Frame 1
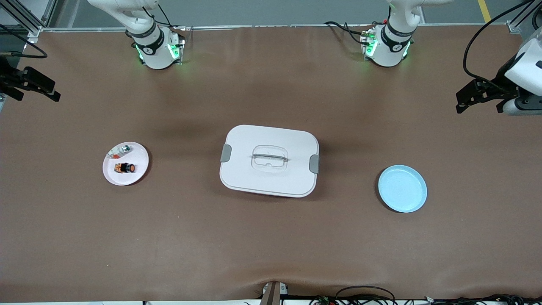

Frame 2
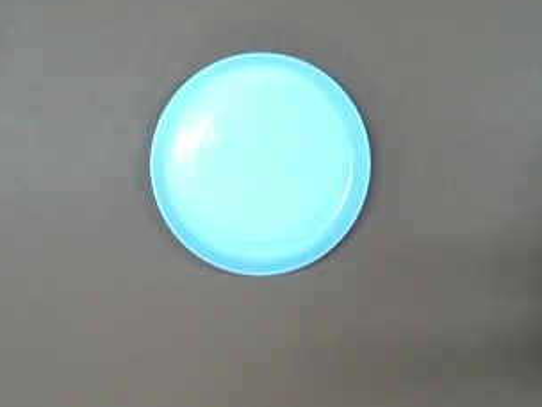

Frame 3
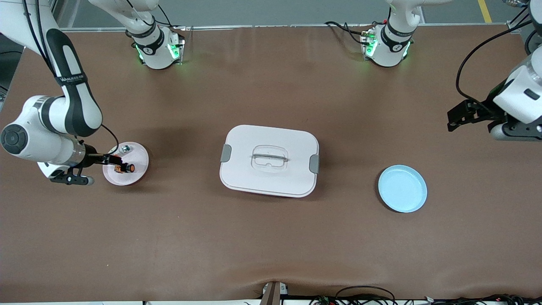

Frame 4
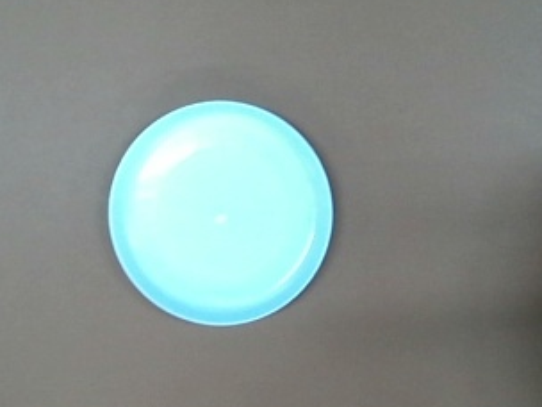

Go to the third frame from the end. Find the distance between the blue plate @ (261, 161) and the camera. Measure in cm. 59.7 centimeters
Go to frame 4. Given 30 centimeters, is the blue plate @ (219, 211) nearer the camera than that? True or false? false
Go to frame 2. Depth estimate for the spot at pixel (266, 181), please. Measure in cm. 59.8 centimeters
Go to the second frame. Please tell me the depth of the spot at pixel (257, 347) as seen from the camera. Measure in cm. 61.2 centimeters
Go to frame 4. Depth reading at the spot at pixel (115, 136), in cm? 59.0 centimeters
